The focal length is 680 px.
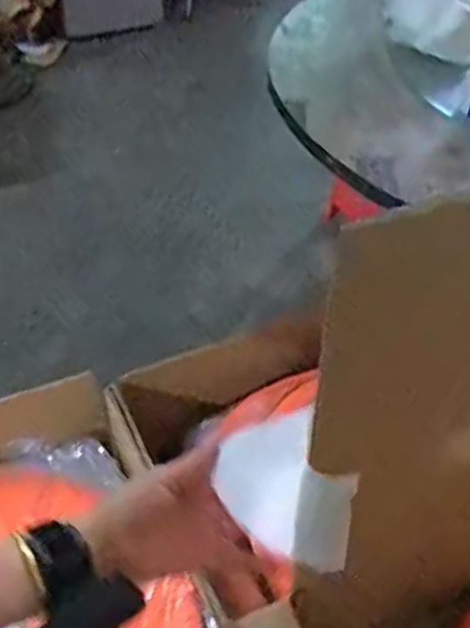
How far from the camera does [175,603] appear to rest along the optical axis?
0.873 m

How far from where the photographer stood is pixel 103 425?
1.179 m

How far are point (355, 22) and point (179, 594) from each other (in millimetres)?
1470

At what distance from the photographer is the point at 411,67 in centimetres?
147.7

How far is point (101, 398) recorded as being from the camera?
1.155 m

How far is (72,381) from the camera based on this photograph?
44.10 inches

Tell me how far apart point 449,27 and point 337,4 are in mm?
425

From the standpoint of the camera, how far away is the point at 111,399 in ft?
3.800

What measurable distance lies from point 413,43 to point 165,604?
47.56 inches

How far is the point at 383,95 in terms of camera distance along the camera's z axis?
56.89 inches

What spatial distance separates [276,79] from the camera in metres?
1.379

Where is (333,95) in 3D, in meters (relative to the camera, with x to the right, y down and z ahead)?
(0.197, -0.432, 1.395)

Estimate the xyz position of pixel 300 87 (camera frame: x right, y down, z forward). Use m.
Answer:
(0.130, -0.446, 1.386)

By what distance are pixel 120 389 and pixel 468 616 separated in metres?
0.678

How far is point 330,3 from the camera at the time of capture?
1787mm

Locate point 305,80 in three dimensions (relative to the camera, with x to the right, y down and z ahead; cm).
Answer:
(14.3, -46.9, 141.5)
